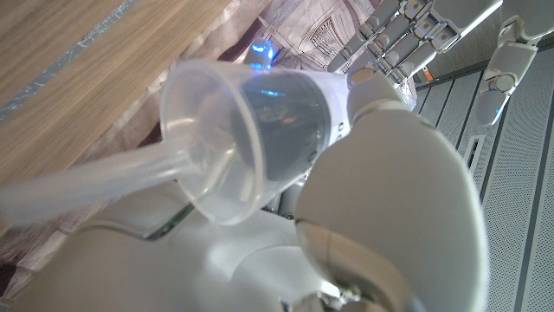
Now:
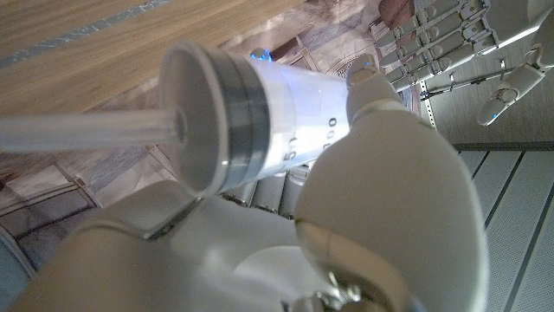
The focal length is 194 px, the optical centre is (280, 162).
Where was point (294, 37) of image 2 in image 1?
[257, 18]
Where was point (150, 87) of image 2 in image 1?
[125, 121]
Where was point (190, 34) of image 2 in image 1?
[146, 53]
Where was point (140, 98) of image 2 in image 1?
[119, 136]
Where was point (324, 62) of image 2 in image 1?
[294, 35]
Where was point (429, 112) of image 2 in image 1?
hidden
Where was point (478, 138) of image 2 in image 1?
[470, 60]
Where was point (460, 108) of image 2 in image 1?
hidden
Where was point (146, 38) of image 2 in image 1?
[101, 74]
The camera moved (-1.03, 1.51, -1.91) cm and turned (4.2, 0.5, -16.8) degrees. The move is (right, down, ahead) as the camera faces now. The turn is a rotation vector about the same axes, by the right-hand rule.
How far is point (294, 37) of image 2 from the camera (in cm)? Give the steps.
In image 1: (257, 18)
Lens distortion: small, but non-square pixels can throw off triangulation
Depth ≈ 70.0 cm
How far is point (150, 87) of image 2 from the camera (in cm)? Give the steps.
In image 1: (125, 121)
Lens distortion: small
Corrected for the turn = (125, 121) rotated by (-4.2, -0.5, 16.8) degrees = (142, 93)
Parallax in x = 142 - 150 = -8 px, too small to triangulate
Depth ≈ 50.0 cm
